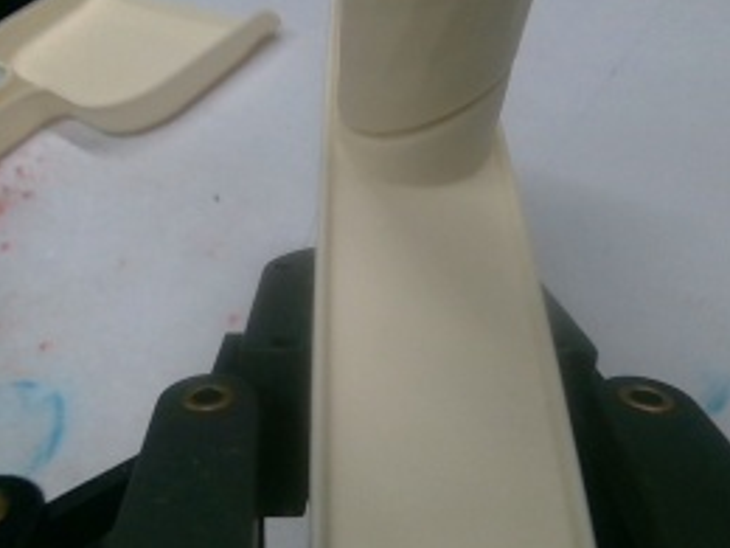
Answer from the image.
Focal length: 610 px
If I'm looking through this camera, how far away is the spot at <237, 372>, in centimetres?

Approx. 8.1 cm.

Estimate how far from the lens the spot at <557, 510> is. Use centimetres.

Approx. 6.5 cm.

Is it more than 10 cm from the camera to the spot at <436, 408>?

No.

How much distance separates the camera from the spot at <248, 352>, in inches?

Approx. 3.2 in.

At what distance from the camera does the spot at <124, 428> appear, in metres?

Approx. 0.183 m.

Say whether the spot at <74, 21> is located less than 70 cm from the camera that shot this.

Yes.

